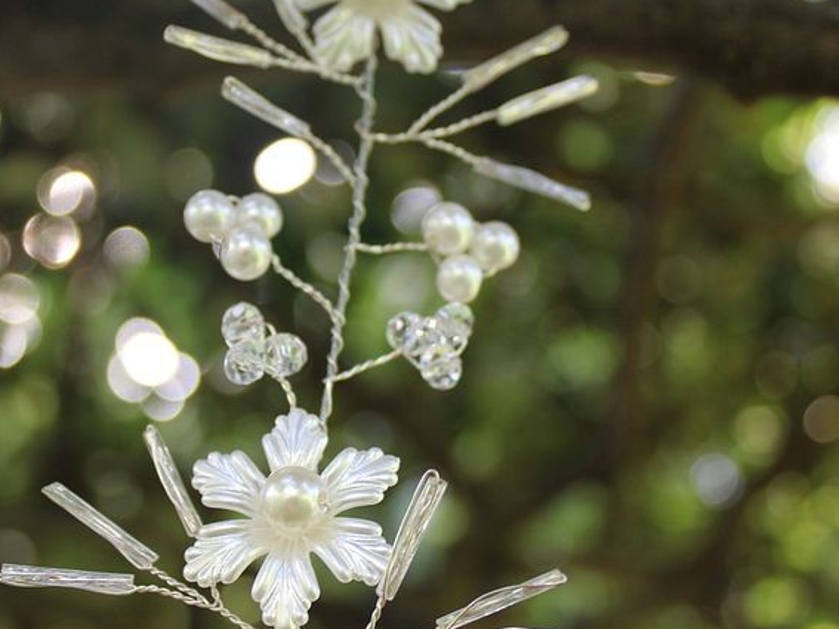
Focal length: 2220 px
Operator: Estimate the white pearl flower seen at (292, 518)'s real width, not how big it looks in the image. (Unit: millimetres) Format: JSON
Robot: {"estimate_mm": 23}
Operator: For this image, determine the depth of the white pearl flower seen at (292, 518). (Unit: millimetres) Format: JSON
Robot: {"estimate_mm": 227}
